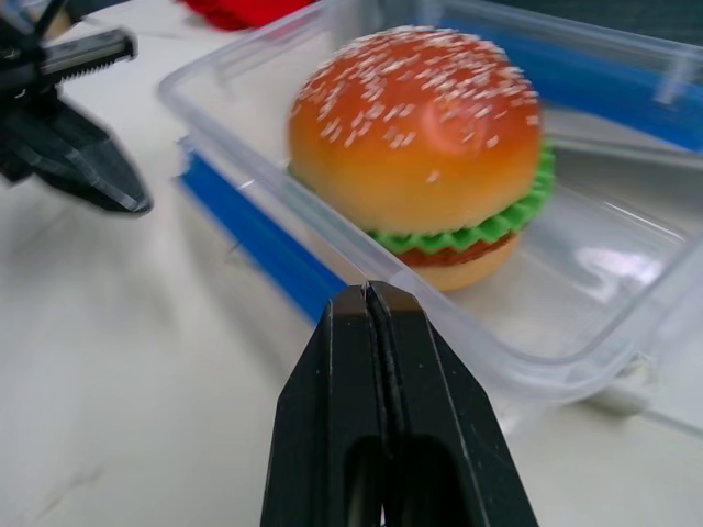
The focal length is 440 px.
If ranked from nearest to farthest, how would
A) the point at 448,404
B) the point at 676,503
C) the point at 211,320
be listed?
the point at 448,404 < the point at 676,503 < the point at 211,320

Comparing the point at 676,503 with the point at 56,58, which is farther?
the point at 56,58

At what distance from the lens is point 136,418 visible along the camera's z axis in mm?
195

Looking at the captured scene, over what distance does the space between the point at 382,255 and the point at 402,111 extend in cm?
5.2

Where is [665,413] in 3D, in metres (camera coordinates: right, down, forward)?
(0.115, 0.055, 0.153)

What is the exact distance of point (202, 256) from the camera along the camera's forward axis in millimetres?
254

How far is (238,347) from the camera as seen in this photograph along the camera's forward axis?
20.9 cm

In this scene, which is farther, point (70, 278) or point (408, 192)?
point (70, 278)

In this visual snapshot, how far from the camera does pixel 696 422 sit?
150 mm

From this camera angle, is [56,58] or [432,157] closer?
[432,157]

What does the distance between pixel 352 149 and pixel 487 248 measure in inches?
2.55

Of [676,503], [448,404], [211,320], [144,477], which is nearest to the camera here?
[448,404]

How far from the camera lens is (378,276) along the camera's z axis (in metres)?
0.133

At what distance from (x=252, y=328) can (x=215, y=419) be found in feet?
0.151

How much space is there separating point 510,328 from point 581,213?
7.7 cm

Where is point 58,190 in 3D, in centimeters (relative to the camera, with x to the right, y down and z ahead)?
(-11.2, -2.8, 16.8)

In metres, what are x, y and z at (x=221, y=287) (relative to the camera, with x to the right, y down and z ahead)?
(-0.067, 0.014, 0.237)

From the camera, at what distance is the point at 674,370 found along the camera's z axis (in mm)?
160

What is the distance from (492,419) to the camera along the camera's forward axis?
0.200 ft

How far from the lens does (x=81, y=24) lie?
1.905 feet

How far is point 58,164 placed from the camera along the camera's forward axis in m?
0.162

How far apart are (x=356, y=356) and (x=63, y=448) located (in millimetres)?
192

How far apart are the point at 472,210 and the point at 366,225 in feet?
0.125
